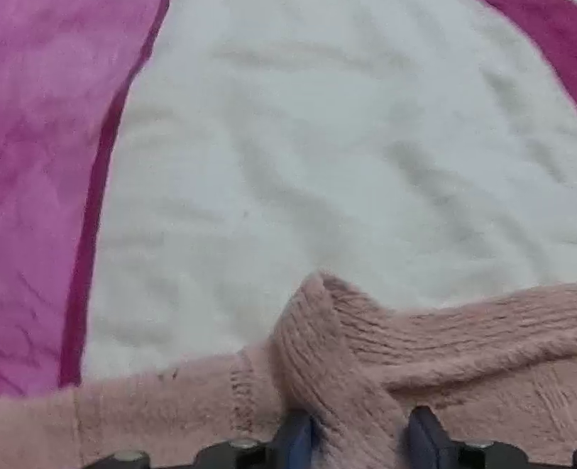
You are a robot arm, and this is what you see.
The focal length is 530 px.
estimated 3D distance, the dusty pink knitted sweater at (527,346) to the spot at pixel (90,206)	18.3 cm
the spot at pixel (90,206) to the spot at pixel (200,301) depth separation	3.6 cm
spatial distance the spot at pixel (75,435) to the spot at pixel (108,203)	11.1 cm
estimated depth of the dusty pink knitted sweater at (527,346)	16.3 cm
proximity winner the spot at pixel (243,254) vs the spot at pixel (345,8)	the spot at pixel (243,254)
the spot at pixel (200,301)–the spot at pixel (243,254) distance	2.7 cm
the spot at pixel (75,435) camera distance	13.4 cm
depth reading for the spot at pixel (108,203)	22.0 cm
